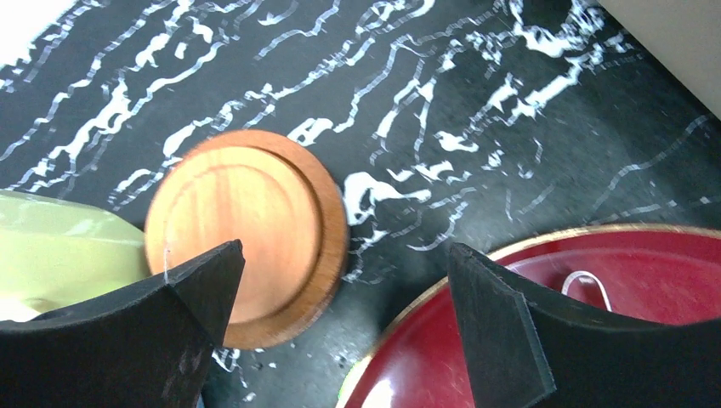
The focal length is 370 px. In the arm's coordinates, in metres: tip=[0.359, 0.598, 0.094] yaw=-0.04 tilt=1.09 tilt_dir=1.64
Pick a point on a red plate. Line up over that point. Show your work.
Red plate: pixel (654, 263)
Spot straight below the gripper: (370, 260)
Gap right in the image: about 0.143 m
Gap up in the image: about -0.005 m
Image right, in the arm's axes = (cos(yaw), sin(yaw)) = (cos(-0.04), sin(-0.04)) = (0.999, -0.040)
Image up, in the arm's axes = (-sin(yaw), cos(yaw)) = (0.040, 0.999)
Move = gap right * image right + gap up * image up = 0.143 * (0.999, -0.040) + (-0.005) * (0.040, 0.999) = (0.143, -0.011) m
New position = tip + move = (0.359, 0.598) + (0.143, -0.011) = (0.502, 0.587) m
Length of the move = sqrt(0.143^2 + (-0.011)^2) = 0.143 m
Lined up to begin with (within 0.02 m)? 0.143 >= 0.02, so no
